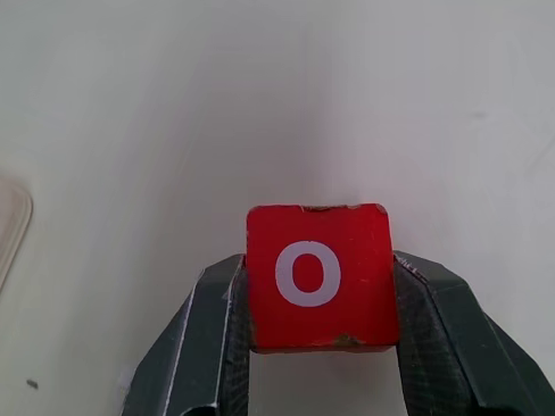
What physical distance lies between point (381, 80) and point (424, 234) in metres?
0.04

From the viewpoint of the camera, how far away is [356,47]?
0.13 m

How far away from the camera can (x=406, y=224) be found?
11.4 cm

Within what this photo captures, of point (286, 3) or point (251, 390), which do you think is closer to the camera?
point (251, 390)

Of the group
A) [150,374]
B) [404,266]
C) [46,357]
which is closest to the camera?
[150,374]

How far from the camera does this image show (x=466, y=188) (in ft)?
0.38

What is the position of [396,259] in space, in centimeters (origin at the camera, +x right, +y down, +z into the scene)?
(2.5, 1.1, 9.4)

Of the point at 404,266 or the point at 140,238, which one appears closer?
the point at 404,266

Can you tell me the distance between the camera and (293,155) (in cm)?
12.3

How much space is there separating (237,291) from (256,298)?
0.55 inches

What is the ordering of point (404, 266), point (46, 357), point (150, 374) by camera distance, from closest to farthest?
1. point (150, 374)
2. point (404, 266)
3. point (46, 357)

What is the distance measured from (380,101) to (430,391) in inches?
3.14

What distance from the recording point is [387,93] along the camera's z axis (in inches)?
4.89

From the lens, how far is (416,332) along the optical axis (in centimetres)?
7.7

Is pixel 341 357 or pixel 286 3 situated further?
pixel 286 3

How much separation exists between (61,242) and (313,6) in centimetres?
9.9

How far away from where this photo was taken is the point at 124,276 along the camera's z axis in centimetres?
11.9

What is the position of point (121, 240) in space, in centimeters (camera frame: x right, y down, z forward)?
(-4.2, 0.9, 12.2)

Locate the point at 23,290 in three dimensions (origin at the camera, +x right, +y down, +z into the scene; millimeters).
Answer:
(-69, 22, 120)

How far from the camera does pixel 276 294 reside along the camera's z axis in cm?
9.3

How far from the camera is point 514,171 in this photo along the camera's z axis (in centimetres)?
11.4

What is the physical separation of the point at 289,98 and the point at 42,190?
0.07m

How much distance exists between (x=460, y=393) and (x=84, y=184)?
110 mm
